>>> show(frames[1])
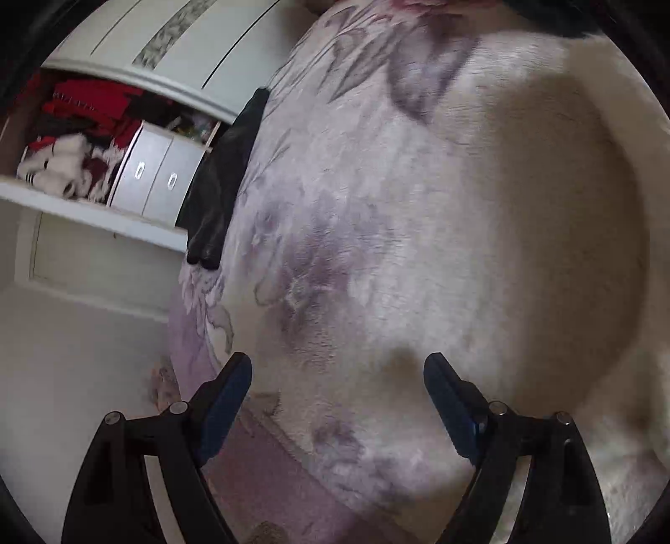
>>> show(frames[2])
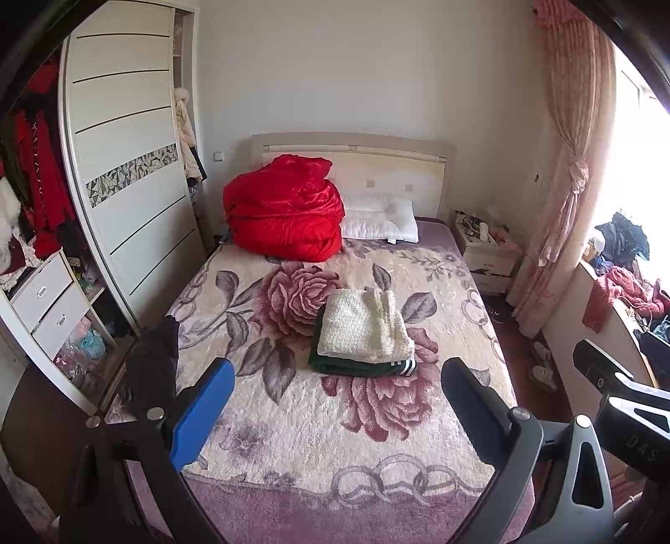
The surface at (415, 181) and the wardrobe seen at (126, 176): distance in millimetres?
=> 1775 mm
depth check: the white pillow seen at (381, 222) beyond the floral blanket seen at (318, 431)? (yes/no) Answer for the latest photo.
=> yes
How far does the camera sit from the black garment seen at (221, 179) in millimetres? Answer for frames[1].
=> 441 mm
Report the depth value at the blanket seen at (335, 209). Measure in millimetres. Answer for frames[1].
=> 207 mm
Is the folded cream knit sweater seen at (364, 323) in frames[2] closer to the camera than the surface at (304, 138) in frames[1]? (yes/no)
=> no
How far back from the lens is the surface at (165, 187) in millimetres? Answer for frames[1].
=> 954 mm
